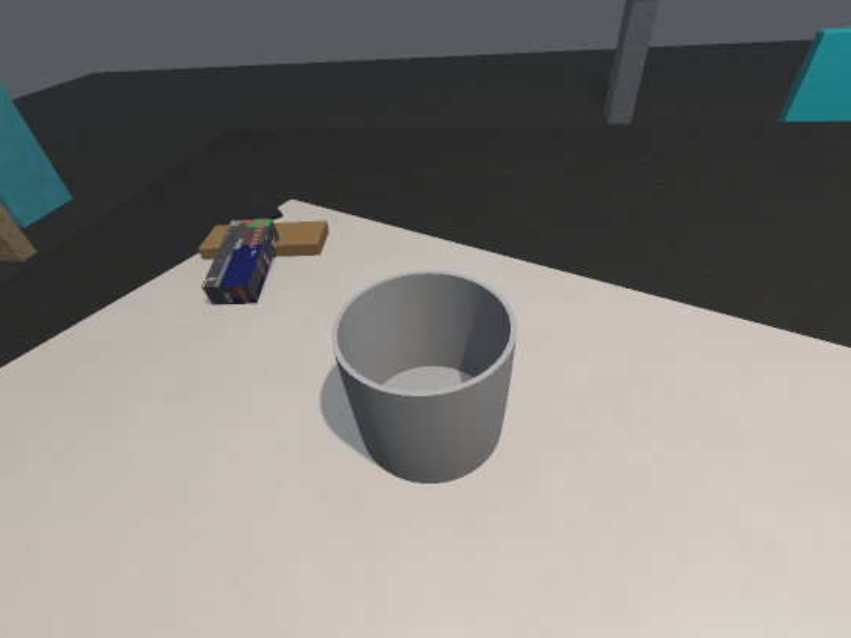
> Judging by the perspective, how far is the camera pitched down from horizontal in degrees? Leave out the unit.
41
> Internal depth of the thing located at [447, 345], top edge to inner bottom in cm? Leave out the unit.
7.8
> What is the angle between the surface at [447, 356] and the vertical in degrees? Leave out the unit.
3
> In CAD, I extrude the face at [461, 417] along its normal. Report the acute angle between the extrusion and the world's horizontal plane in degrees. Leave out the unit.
1
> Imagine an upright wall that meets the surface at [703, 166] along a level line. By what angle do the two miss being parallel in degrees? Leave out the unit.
90
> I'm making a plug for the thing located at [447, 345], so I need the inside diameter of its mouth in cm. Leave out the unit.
8.9
